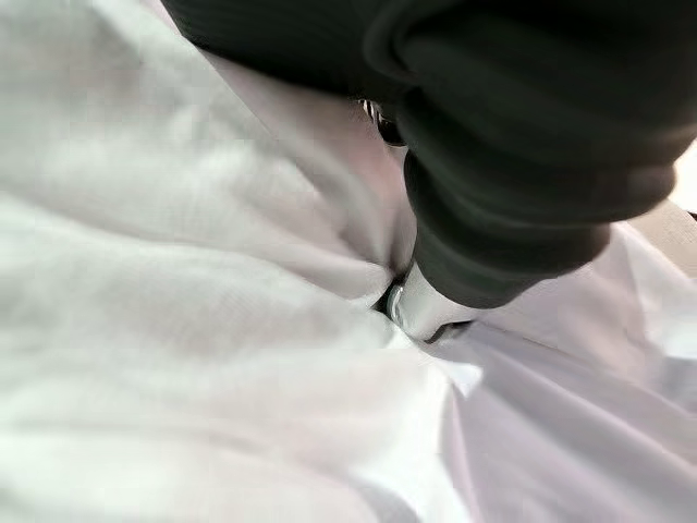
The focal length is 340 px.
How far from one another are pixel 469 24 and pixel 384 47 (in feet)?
0.04

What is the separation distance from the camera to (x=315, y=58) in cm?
9.0

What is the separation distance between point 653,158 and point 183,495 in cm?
13.6

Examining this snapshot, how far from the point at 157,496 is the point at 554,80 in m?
0.13

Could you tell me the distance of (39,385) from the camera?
100mm

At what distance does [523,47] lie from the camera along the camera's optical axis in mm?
43

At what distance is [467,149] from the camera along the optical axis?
5.8 cm

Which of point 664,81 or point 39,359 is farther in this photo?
point 39,359

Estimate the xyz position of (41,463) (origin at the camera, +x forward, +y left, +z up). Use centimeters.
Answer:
(9.8, 9.3, -5.3)

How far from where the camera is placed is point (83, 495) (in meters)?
0.10

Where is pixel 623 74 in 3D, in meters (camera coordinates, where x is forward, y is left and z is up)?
(0.043, -0.033, 0.026)

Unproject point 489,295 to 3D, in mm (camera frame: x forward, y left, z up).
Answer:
(84, -32, -3)

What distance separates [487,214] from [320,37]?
2.35 inches

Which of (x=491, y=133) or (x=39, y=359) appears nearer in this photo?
(x=491, y=133)

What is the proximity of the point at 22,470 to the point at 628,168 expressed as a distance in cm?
16.3

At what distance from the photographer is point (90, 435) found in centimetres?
10.2

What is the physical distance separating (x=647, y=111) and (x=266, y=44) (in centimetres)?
8.6

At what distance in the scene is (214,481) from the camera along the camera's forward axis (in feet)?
0.34

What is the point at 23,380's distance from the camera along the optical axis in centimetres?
10.0

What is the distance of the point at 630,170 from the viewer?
0.178ft

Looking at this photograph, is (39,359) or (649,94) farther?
(39,359)
